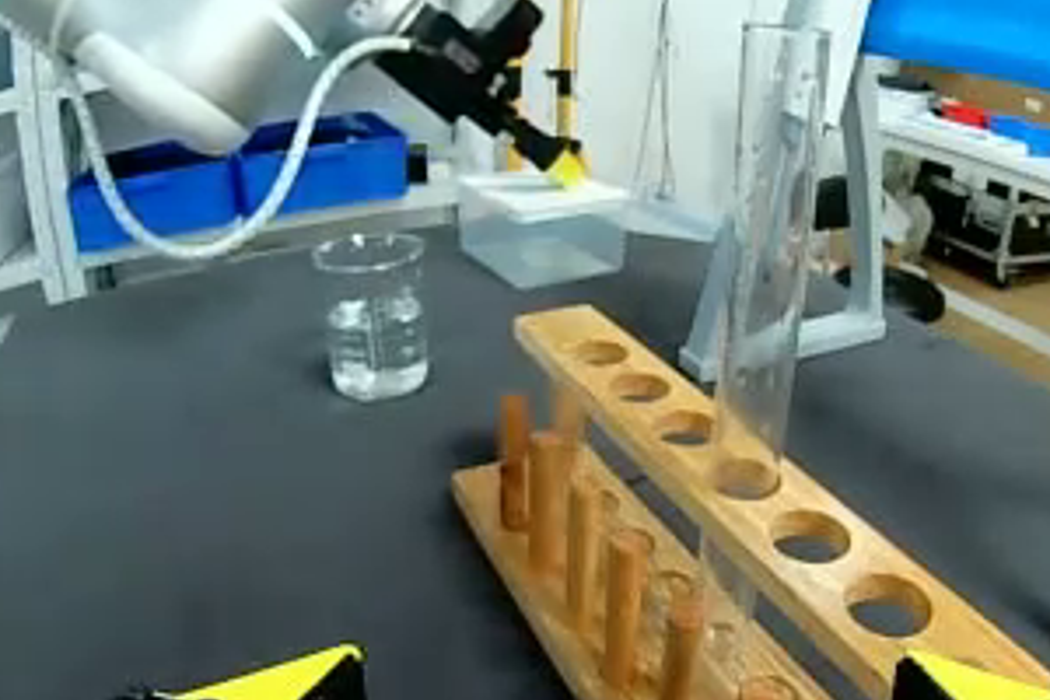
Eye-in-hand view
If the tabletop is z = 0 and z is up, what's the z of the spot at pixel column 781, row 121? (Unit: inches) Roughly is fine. around 7 in
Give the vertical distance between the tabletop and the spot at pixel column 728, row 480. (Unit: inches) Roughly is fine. around 3 in
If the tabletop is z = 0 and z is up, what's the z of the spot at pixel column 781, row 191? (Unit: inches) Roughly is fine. around 7 in
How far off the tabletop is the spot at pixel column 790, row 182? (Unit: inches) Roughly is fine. around 7 in
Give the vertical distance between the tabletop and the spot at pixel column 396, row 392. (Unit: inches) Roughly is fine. around 0 in
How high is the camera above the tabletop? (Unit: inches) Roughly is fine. around 8 in
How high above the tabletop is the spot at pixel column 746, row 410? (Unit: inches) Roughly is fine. around 4 in
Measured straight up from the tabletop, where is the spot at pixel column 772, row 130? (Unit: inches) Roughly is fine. around 7 in
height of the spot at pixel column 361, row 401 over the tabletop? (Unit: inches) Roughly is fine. around 0 in
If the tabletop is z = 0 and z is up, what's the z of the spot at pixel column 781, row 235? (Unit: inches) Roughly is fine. around 6 in
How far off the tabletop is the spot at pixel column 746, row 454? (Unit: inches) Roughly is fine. around 4 in
